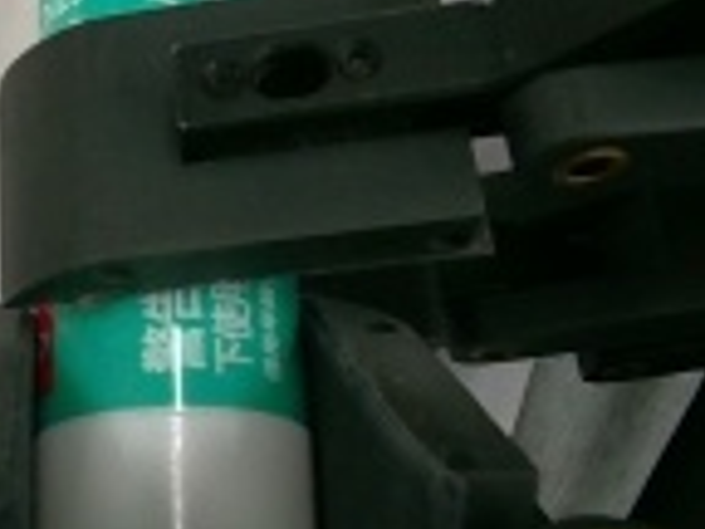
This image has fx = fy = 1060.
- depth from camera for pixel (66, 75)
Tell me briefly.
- Estimated at 83mm.
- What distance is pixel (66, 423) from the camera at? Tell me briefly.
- 79mm.
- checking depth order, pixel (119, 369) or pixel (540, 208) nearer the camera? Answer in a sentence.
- Pixel (119, 369) is the nearer one.
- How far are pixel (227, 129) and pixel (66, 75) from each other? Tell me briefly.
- Around 16mm, point to point.
